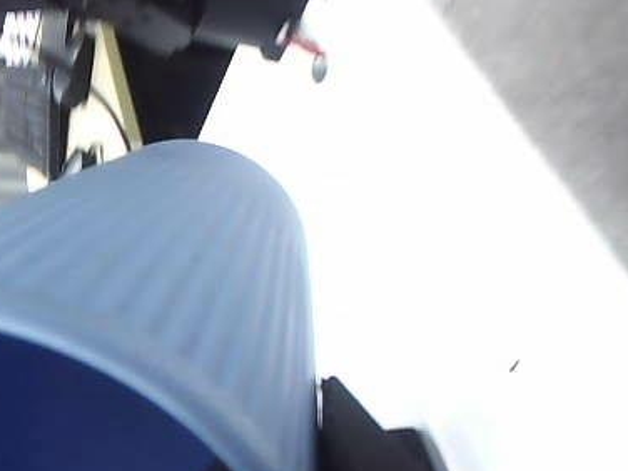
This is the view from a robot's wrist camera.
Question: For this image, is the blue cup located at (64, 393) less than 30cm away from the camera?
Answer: yes

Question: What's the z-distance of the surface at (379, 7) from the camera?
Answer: 35.5cm

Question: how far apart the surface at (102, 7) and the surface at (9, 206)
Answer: 28.9cm

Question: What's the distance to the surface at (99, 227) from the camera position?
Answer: 9.7cm

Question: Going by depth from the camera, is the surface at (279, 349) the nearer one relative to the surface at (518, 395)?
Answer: yes

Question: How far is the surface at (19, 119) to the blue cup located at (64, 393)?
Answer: 105.6cm

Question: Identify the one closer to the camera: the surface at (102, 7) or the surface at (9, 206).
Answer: the surface at (9, 206)

